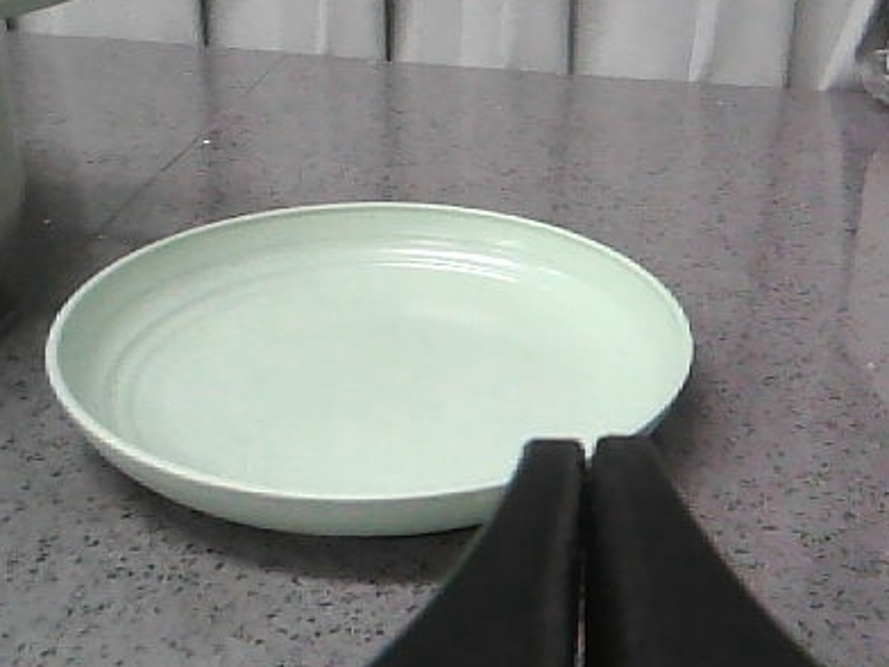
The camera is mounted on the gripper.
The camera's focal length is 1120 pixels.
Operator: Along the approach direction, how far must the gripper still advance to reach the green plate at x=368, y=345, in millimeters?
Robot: ~248mm
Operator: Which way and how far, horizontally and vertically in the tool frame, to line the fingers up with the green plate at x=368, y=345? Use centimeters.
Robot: Left by 7.3cm and down by 10.3cm
